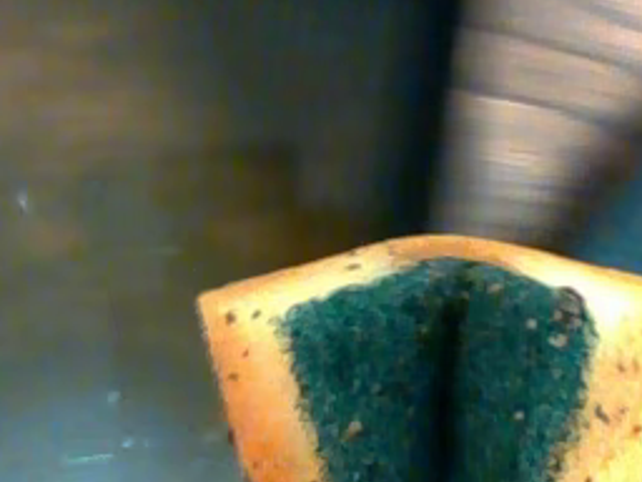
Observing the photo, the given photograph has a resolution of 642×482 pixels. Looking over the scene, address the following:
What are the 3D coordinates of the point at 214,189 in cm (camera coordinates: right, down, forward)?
(-2.3, -1.1, 18.8)

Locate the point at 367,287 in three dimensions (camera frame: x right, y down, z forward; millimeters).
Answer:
(5, 5, 85)

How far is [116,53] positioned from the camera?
183 millimetres

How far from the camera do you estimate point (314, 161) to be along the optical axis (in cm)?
19.0

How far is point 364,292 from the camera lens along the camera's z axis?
0.085 m

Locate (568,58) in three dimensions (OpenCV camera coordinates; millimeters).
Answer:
(61, -45, 198)

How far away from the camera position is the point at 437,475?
7.8 cm

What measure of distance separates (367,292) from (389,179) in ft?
0.360

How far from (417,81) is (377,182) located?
25 mm

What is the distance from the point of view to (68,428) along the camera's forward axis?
18.8 centimetres

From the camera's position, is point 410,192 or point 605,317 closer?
point 605,317

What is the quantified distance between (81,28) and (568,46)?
111mm

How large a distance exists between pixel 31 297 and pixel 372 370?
0.406 feet

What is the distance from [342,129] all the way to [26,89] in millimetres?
66

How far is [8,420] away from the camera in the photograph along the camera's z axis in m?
0.186

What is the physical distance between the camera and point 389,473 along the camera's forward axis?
7.8 cm

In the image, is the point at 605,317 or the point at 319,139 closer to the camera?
the point at 605,317

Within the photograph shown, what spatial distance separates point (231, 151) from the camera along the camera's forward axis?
0.187 m

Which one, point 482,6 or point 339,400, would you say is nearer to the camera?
point 339,400

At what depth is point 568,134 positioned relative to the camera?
199mm

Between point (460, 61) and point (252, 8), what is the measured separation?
0.160ft
